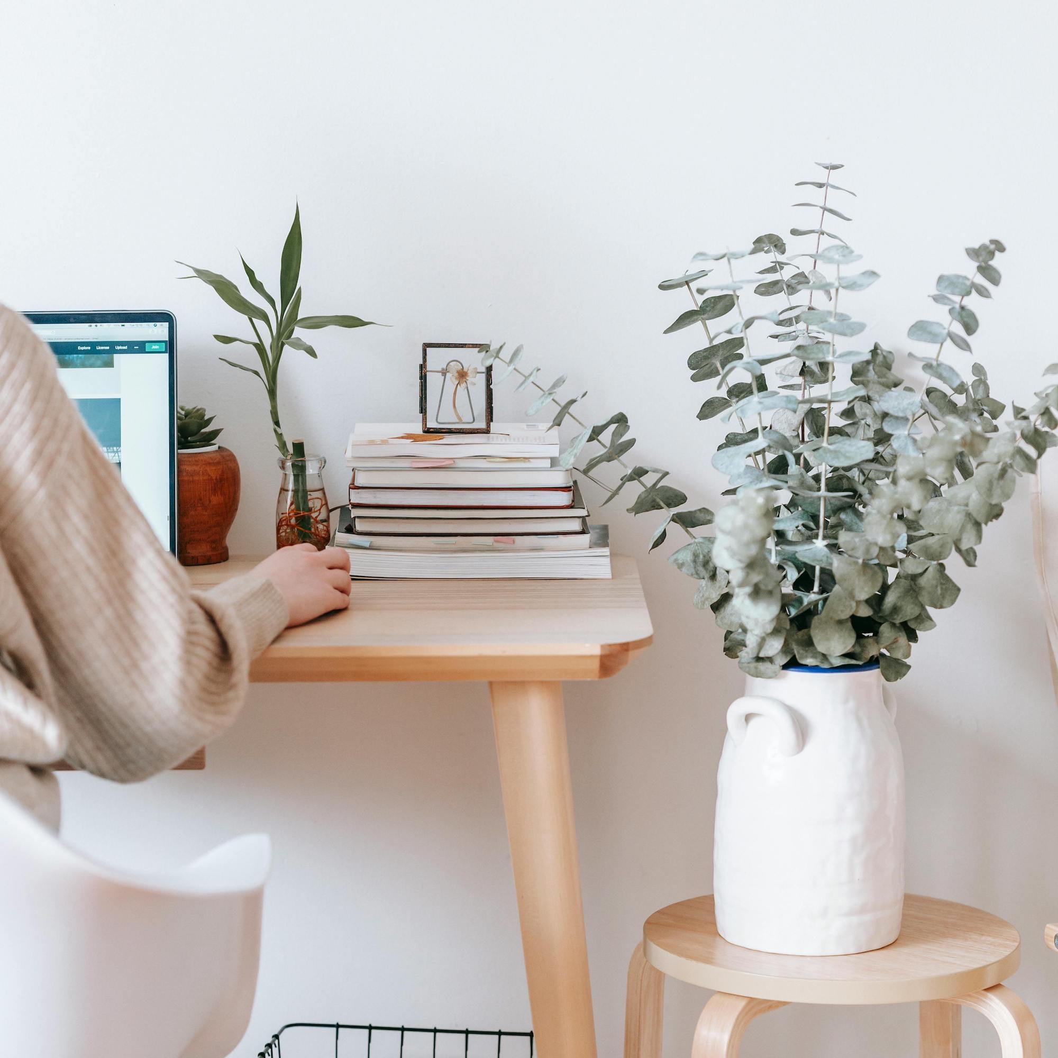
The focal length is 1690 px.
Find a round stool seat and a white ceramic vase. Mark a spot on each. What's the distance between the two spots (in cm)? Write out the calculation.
Round stool seat: pixel (862, 976), depth ≈ 143.6 cm
White ceramic vase: pixel (810, 815), depth ≈ 147.2 cm
Difference across the image ≈ 13.6 cm
Depth difference = 147.2 − 143.6 = 3.6 cm
Total distance = √(difference across the image² + depth difference²) = √(13.6² + 3.6²) = 14.1 cm
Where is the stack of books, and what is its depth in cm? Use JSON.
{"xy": [465, 505], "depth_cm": 167.9}
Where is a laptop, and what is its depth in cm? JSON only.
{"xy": [125, 398], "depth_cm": 169.5}
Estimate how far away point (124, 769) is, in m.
1.29
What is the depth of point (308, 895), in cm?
190.5
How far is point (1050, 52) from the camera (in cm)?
179.0
